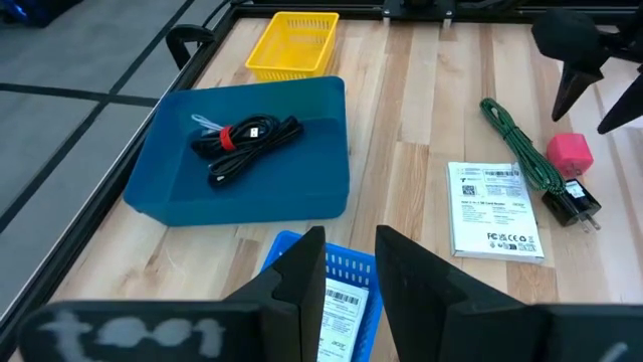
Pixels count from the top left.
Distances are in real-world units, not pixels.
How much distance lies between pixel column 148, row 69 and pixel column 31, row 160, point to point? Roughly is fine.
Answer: Approximately 87 cm
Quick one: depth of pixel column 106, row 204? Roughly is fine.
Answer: Approximately 43 cm
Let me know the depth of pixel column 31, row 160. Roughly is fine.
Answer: Approximately 179 cm
